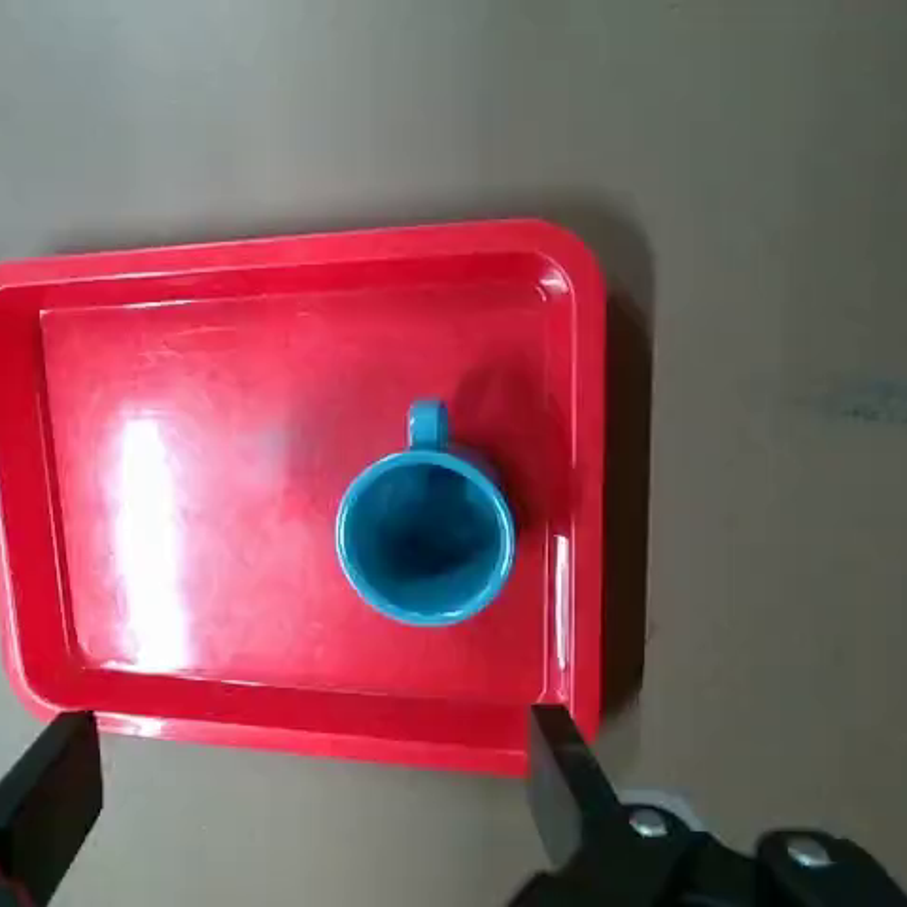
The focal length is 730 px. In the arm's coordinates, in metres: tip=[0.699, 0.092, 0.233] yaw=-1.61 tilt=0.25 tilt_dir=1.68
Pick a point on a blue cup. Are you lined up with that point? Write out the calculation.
Blue cup: at (422, 535)
Where the gripper would land: (453, 500)
Error right in the picture ≈ -0.015 m
Error up in the picture ≈ -0.019 m
Picture right, in the arm's axes = (cos(yaw), sin(yaw)) = (cos(-1.61), sin(-1.61)) = (-0.039, -0.999)
Picture up, in the arm's axes = (-sin(yaw), cos(yaw)) = (0.999, -0.039)
Move = error right × picture right + error up × picture up = -0.015 × (-0.039, -0.999) + (-0.019) × (0.999, -0.039) = (-0.018, 0.016) m
New position = tip + move = (0.699, 0.092) + (-0.018, 0.016) = (0.681, 0.108) m
Distance to move = √((-0.018)² + 0.016²) = 0.024 m
Lined up (within 0.02 m)? 0.024 ≥ 0.02, so no
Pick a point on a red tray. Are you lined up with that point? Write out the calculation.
Red tray: at (189, 511)
Where the gripper would land: (453, 500)
Error right in the picture ≈ -0.149 m
Error up in the picture ≈ -0.014 m
Picture right, in the arm's axes = (cos(yaw), sin(yaw)) = (cos(-1.61), sin(-1.61)) = (-0.039, -0.999)
Picture up, in the arm's axes = (-sin(yaw), cos(yaw)) = (0.999, -0.039)
Move = error right × picture right + error up × picture up = -0.149 × (-0.039, -0.999) + (-0.014) × (0.999, -0.039) = (-0.008, 0.149) m
New position = tip + move = (0.699, 0.092) + (-0.008, 0.149) = (0.691, 0.241) m
Distance to move = √((-0.008)² + 0.149²) = 0.149 m
Lined up (within 0.02 m)? 0.149 ≥ 0.02, so no
